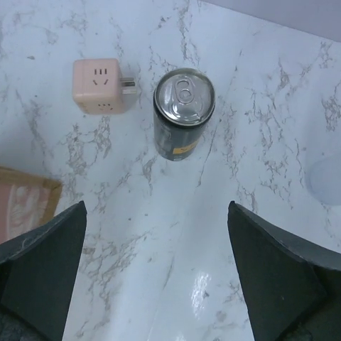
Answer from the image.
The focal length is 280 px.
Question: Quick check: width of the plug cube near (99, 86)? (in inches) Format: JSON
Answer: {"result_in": 3.2}

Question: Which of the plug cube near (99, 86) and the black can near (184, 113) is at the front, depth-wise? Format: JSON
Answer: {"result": "black can"}

